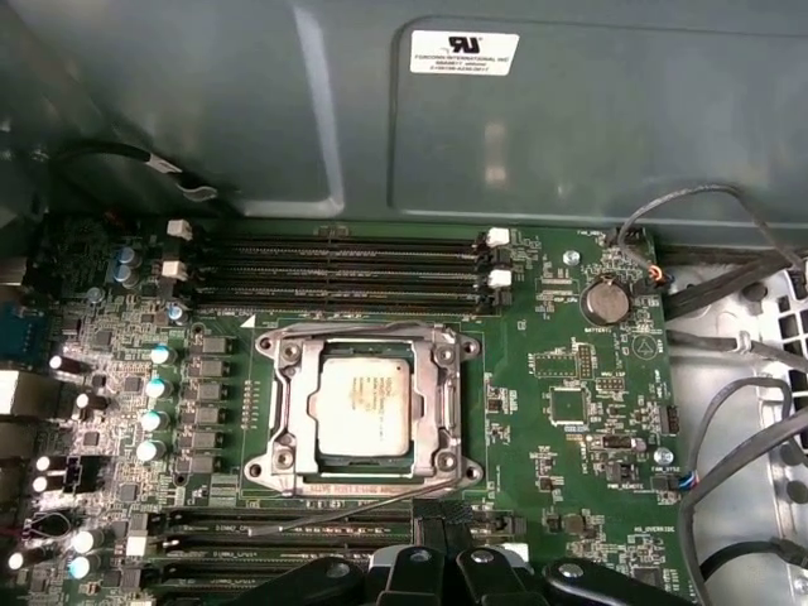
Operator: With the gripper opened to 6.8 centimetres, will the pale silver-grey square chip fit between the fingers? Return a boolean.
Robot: true
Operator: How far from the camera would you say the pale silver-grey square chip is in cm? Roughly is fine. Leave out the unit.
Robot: 22
